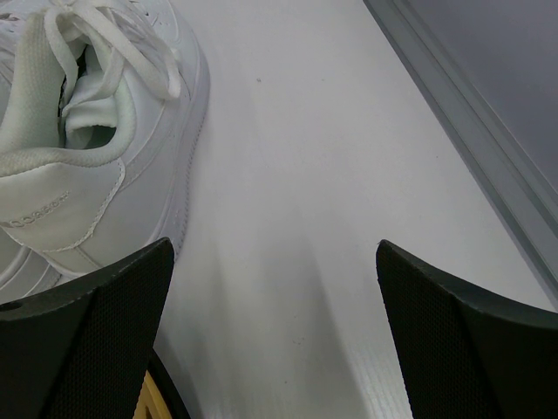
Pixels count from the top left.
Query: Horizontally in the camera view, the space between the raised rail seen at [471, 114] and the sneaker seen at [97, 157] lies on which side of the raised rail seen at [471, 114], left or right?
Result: left
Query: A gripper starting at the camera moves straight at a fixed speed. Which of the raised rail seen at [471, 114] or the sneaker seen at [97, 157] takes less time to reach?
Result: the sneaker
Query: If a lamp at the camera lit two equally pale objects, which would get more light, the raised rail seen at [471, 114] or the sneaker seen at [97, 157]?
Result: the sneaker
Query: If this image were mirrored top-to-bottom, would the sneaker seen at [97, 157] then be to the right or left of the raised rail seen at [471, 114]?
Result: left
